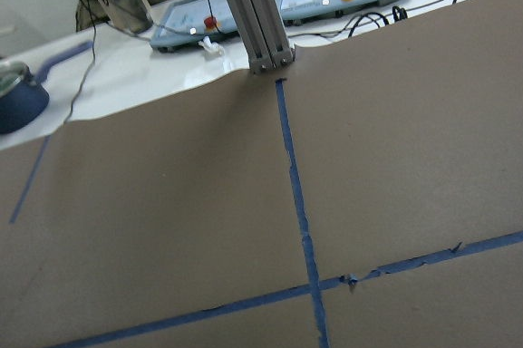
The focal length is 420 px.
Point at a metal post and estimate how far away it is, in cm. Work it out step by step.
Location: (258, 27)
Opposite edges: (238, 29), (279, 15)
Apparent size = sqrt((279 - 238)**2 + (29 - 15)**2) = 43 px
True size ~ 6.0 cm
Distance from the camera = focal length * true size / apparent size = 420 * 6.0 / 43 = 58.6 cm
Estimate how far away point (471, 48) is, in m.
0.541
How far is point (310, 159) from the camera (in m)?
0.495
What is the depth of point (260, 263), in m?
0.420
